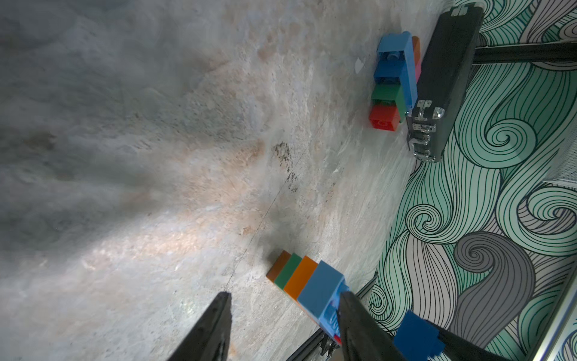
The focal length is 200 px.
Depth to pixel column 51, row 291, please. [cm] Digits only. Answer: 8.7
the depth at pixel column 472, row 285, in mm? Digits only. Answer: 616
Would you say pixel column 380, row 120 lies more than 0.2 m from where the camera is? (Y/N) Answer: Y
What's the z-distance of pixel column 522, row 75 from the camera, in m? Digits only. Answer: 0.585
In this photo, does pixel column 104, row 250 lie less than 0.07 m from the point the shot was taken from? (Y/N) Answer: N
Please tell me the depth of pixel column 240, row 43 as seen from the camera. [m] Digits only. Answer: 0.118
